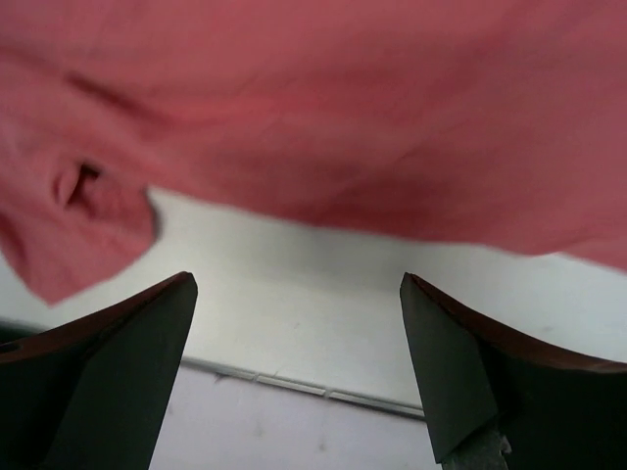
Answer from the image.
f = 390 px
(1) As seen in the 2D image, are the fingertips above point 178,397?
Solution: yes
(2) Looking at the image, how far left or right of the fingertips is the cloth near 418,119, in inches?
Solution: 2.3 in to the right
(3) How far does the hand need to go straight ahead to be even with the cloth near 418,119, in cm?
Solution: 8.5 cm
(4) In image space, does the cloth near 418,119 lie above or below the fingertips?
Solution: above
